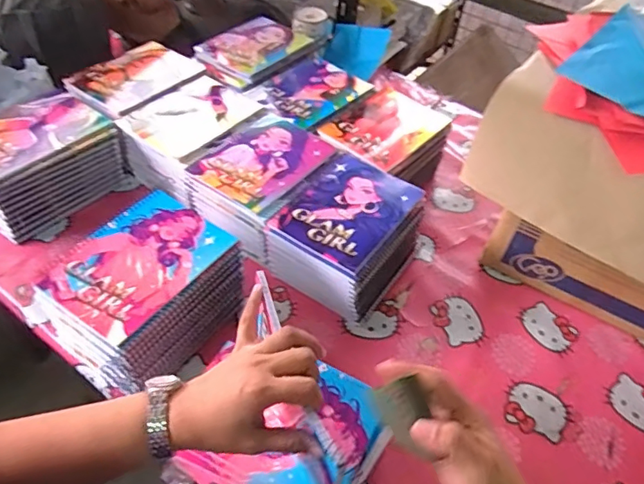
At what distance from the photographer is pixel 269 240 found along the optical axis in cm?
74.0

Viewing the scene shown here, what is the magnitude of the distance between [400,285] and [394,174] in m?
0.179

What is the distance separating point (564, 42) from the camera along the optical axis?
2.311ft

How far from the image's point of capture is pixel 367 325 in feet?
2.444

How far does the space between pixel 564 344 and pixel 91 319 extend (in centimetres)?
63.4

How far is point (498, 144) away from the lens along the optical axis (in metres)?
0.648

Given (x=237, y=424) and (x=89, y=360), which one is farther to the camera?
(x=89, y=360)

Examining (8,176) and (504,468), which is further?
(8,176)

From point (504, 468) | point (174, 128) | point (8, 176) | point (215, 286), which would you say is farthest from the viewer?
point (174, 128)

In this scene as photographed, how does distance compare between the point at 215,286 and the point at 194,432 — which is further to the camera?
the point at 215,286

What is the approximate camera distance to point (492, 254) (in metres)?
0.807

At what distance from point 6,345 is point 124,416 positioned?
3.492ft

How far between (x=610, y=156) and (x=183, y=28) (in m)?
0.965

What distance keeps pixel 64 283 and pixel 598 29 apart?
776mm

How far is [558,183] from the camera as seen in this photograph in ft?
2.005

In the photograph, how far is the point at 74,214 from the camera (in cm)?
85.2

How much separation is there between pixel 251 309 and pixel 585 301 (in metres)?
0.575

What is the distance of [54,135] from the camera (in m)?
0.818

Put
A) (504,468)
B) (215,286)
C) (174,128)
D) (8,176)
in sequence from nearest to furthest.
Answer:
(504,468) < (215,286) < (8,176) < (174,128)

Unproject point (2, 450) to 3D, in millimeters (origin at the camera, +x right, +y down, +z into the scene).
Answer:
(-243, 158, 403)

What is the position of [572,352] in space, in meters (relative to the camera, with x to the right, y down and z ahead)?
(0.364, 0.161, 0.729)

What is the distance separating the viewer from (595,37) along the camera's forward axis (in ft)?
2.262

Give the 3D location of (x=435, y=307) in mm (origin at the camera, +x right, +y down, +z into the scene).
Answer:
(173, 100, 773)
